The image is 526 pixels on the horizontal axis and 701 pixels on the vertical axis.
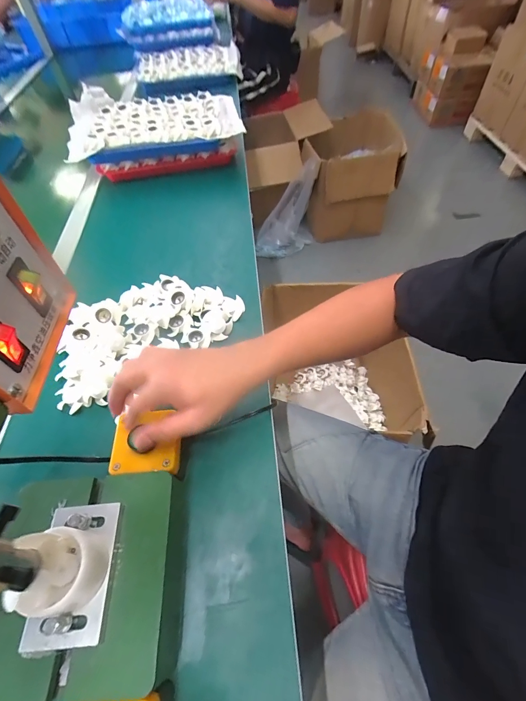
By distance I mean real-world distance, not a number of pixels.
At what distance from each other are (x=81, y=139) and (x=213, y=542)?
0.85m

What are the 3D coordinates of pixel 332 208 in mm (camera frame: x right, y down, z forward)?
(332, -676, 1549)

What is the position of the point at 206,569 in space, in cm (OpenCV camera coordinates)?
(-5.6, 21.9, 32.5)

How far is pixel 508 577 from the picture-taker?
0.28 meters

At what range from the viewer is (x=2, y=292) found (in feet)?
0.50

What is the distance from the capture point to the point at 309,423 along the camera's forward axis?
0.58m

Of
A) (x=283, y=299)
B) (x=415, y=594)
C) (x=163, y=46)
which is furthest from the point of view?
(x=163, y=46)

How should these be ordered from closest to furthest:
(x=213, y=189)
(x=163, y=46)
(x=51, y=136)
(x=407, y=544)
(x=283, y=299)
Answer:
(x=407, y=544) → (x=213, y=189) → (x=283, y=299) → (x=163, y=46) → (x=51, y=136)

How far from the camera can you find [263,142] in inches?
69.55

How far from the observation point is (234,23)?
62.01 inches

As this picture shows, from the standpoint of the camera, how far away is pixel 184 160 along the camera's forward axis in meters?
0.75

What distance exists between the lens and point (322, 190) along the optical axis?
1.45 metres

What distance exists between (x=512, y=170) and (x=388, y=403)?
188.9cm

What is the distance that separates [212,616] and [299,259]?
1624mm

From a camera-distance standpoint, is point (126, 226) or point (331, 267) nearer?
point (126, 226)

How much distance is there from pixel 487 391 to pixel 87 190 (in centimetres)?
101.5

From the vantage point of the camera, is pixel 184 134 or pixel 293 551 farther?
pixel 293 551

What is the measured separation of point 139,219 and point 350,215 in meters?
1.09

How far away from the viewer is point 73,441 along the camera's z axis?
41.3 centimetres

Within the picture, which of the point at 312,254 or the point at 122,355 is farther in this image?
the point at 312,254

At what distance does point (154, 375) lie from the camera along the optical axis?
11.96 inches

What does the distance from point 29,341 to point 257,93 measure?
6.857 ft

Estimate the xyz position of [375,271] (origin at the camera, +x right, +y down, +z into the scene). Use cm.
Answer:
(65.3, -45.9, 189.4)
